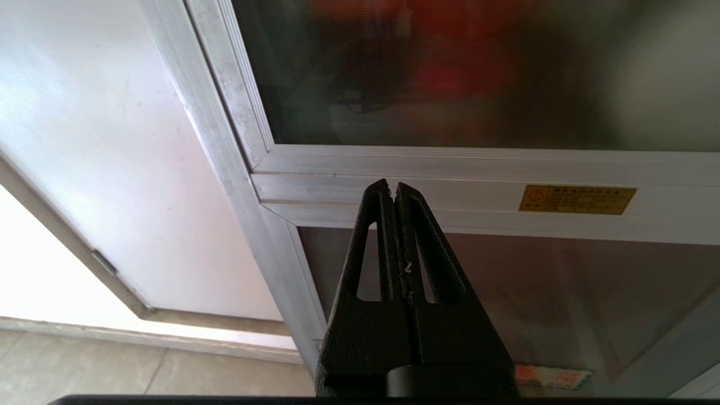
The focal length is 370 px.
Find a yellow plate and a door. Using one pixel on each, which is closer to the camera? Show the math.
Yellow plate: pixel (576, 199), depth ≈ 31.2 cm
Door: pixel (450, 72), depth ≈ 26.0 cm
Compare the depths: 26.0 < 31.2
Closer: door
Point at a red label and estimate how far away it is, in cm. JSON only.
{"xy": [554, 375], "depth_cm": 58.0}
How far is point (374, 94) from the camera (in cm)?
27.9
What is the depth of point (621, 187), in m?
0.30
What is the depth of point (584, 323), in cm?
45.8
